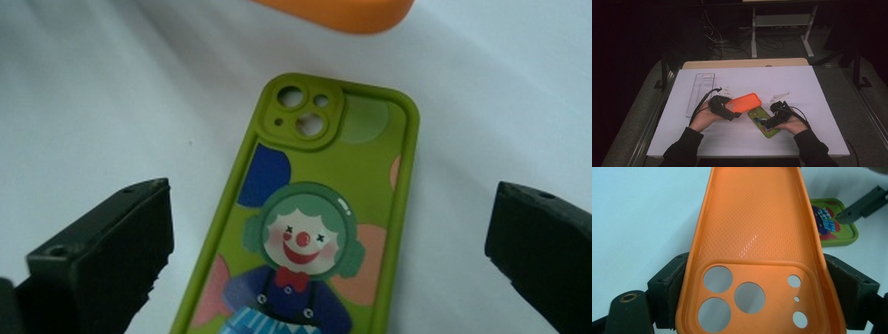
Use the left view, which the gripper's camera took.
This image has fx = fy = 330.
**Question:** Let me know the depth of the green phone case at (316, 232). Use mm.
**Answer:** 130 mm from the camera.

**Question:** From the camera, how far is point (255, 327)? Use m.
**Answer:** It's 0.119 m away.

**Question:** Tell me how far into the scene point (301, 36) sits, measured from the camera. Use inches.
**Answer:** Point (301, 36) sits about 7.3 in away.

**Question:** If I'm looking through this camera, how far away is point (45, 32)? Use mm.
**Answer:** Roughly 211 mm from the viewpoint.

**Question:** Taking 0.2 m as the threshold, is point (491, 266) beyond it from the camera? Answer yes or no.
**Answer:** no

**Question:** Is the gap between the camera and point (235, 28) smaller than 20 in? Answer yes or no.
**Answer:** yes

